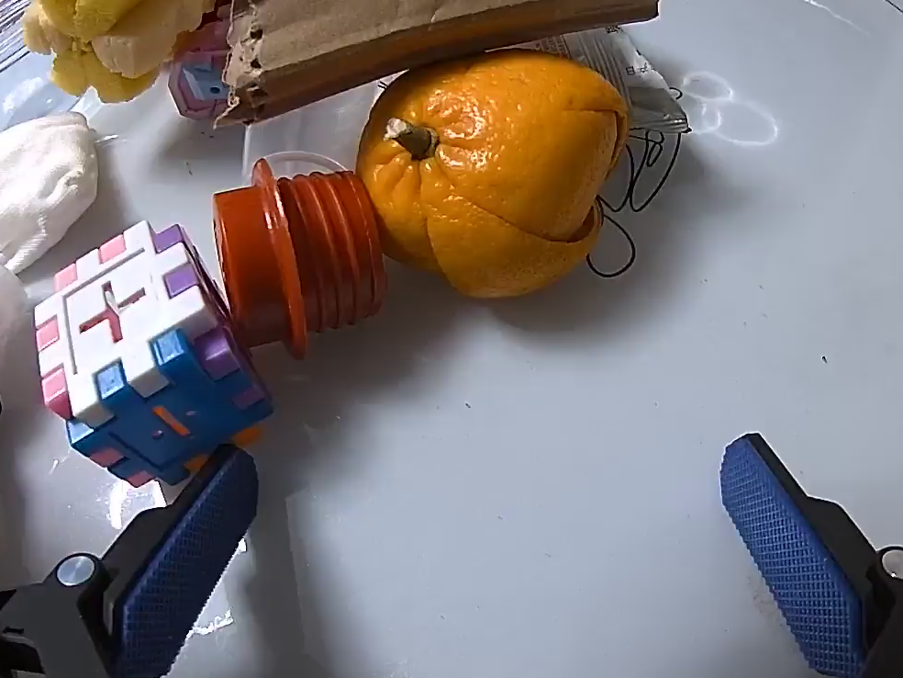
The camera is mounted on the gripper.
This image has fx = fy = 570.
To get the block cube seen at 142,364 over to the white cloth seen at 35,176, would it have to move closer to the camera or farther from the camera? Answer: Farther.
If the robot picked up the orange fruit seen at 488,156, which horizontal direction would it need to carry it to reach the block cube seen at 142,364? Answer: Left.
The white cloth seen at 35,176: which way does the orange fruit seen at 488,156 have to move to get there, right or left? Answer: Left.
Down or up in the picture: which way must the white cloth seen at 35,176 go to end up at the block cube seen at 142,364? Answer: Down.
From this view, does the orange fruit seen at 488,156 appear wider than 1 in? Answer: Yes.
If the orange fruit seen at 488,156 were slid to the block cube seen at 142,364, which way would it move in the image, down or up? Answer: Down.
